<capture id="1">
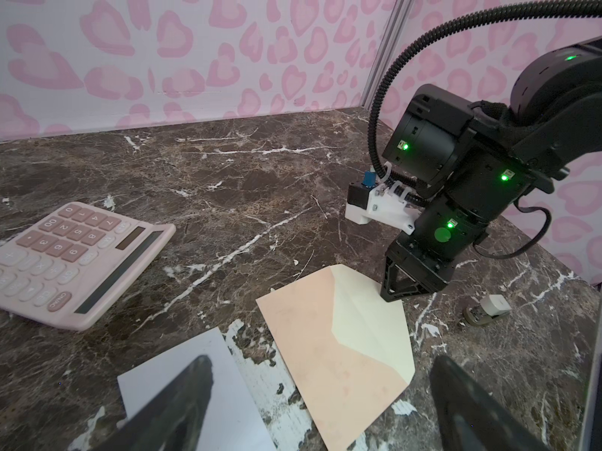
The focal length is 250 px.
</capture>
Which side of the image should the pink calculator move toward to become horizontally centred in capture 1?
right
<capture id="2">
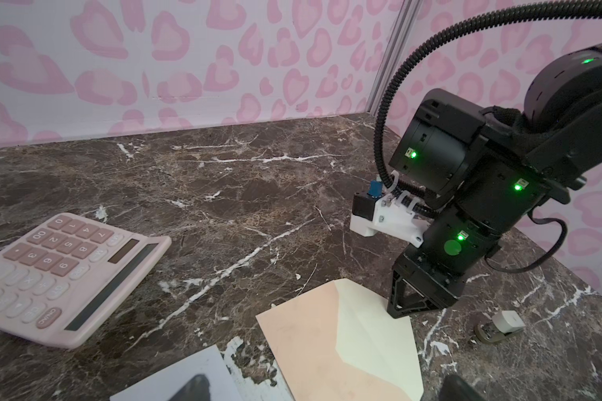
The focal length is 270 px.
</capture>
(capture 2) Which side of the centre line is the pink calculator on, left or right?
left
